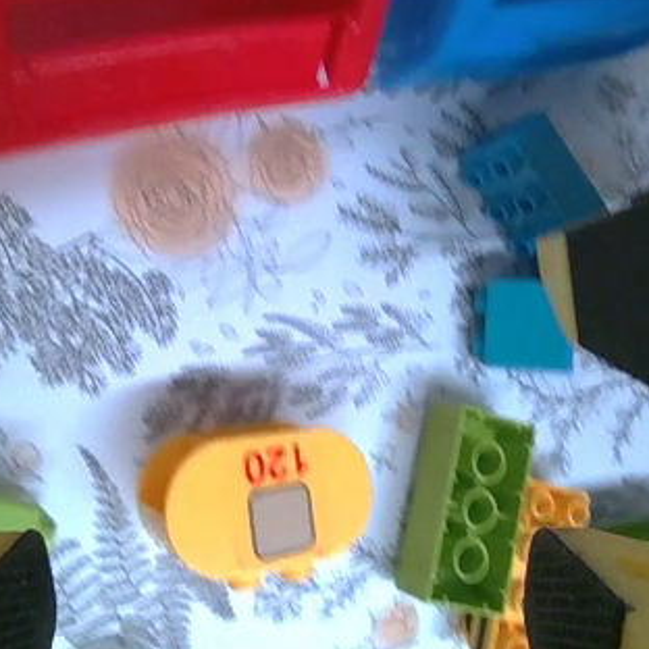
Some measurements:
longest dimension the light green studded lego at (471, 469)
6.4 cm

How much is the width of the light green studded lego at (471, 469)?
3.7 cm

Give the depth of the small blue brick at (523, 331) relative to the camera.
28.4 cm

